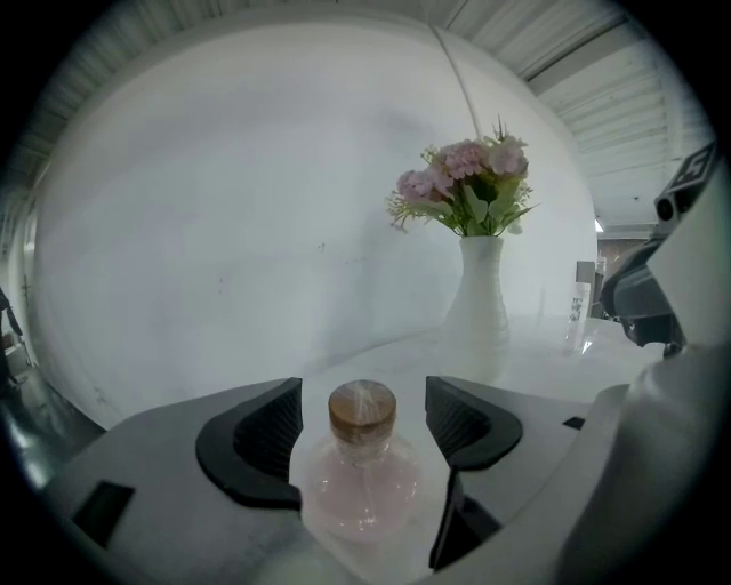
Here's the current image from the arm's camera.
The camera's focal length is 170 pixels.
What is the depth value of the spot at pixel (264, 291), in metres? Approximately 0.373 m
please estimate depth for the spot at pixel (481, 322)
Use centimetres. Approximately 20.5 cm
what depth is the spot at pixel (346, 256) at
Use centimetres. Approximately 40.2 cm
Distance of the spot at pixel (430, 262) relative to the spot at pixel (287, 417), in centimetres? Approximately 45.5 cm
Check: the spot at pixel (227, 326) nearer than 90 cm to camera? Yes
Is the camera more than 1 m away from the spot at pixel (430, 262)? No
